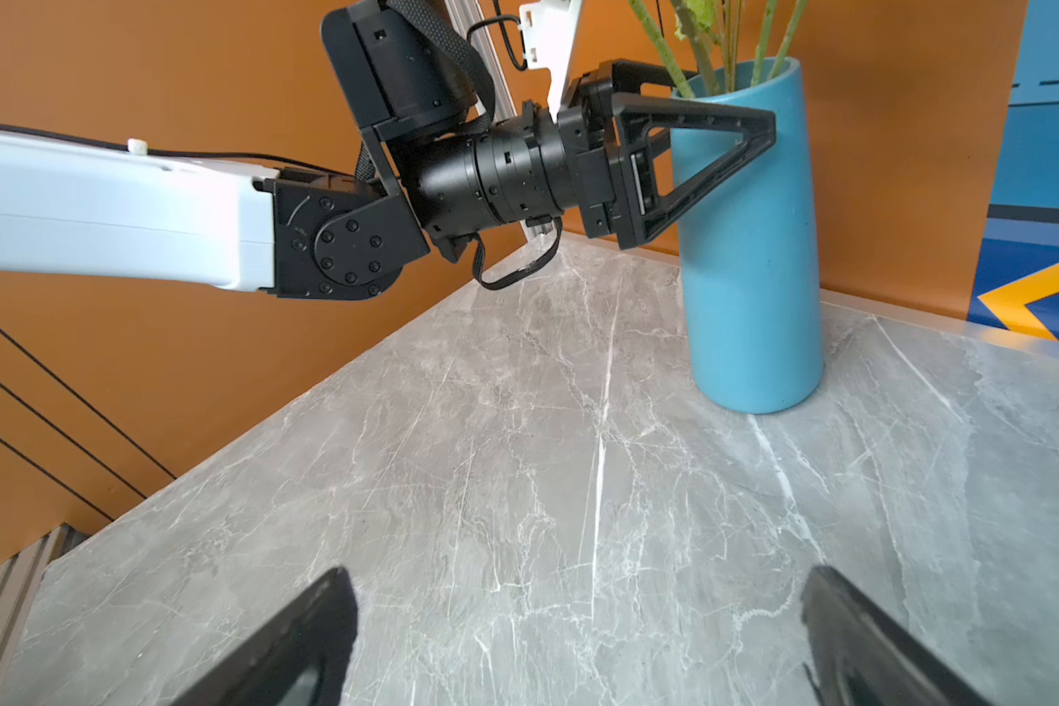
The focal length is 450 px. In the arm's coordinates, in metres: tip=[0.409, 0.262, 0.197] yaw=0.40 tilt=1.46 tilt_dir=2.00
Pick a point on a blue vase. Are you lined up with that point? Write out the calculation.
Blue vase: pixel (748, 235)
Going straight down, the gripper lands: below the picture
Error right in the picture ≈ 0.099 m
Error up in the picture ≈ 0.205 m
Picture right, in the arm's axes = (cos(yaw), sin(yaw)) = (cos(0.40), sin(0.40)) = (0.921, 0.389)
Picture up, in the arm's axes = (-sin(yaw), cos(yaw)) = (-0.389, 0.921)
Move = error right × picture right + error up × picture up = 0.099 × (0.921, 0.389) + 0.205 × (-0.389, 0.921) = (0.011, 0.227) m
Target = tip + move = (0.409, 0.262) + (0.011, 0.227) = (0.420, 0.489) m
Distance to move = √(0.011² + 0.227²) = 0.227 m
Lined up (within 0.02 m)? 0.227 ≥ 0.02, so no
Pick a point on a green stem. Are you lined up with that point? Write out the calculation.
Green stem: pixel (708, 72)
Going straight down, the gripper lands: below the picture
Error right in the picture ≈ 0.100 m
Error up in the picture ≈ 0.267 m
Picture right, in the arm's axes = (cos(yaw), sin(yaw)) = (cos(0.40), sin(0.40)) = (0.921, 0.389)
Picture up, in the arm's axes = (-sin(yaw), cos(yaw)) = (-0.389, 0.921)
Move = error right × picture right + error up × picture up = 0.100 × (0.921, 0.389) + 0.267 × (-0.389, 0.921) = (-0.012, 0.285) m
Target = tip + move = (0.409, 0.262) + (-0.012, 0.285) = (0.397, 0.547) m
Distance to move = √((-0.012)² + 0.285²) = 0.285 m
Lined up (within 0.02 m)? 0.285 ≥ 0.02, so no
